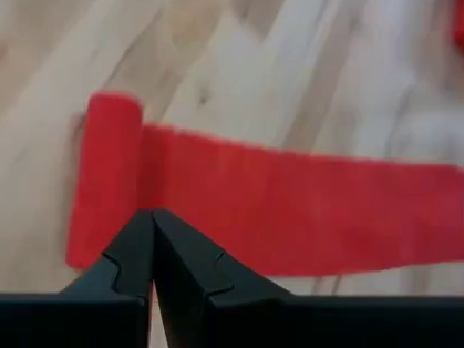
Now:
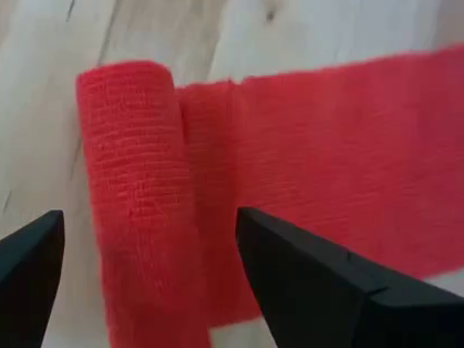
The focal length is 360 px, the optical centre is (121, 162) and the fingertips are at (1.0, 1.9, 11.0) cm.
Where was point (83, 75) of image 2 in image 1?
[95, 94]
